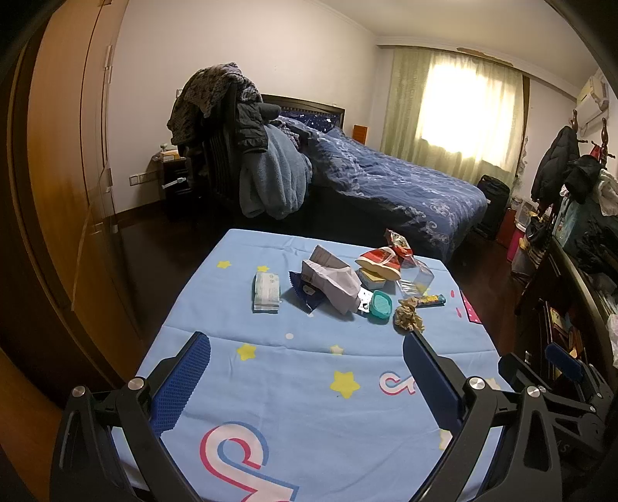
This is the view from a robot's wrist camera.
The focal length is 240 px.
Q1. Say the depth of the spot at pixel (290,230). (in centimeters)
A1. Looks like 107.6 cm.

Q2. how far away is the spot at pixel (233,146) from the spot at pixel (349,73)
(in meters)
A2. 3.000 m

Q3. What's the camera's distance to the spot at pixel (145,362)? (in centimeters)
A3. Somewhere near 24.4 cm.

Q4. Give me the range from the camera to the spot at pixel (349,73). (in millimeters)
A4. The depth is 2463 mm.

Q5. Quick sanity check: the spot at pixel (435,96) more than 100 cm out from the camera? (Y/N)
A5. Y

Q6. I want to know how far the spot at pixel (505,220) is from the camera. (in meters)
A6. Approximately 2.064 m.

